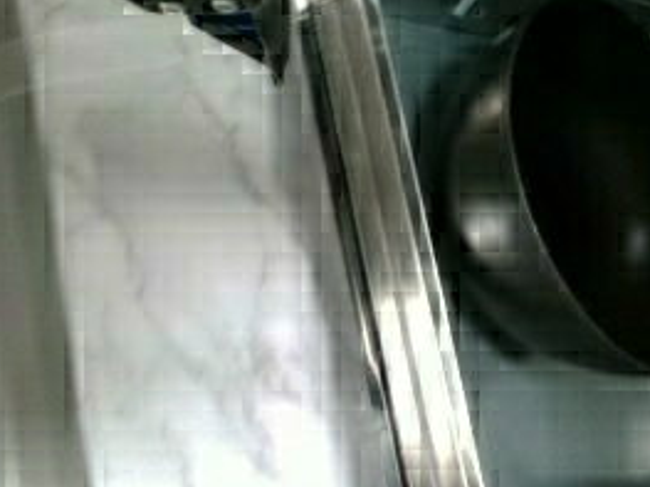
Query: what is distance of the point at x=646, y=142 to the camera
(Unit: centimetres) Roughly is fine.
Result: 39
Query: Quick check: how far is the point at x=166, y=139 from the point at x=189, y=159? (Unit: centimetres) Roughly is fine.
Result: 1
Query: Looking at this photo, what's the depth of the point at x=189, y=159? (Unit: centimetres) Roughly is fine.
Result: 30
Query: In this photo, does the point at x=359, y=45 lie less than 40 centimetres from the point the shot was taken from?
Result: Yes
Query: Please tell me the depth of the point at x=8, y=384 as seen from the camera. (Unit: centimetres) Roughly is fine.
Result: 24
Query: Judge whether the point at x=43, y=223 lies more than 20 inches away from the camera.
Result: No
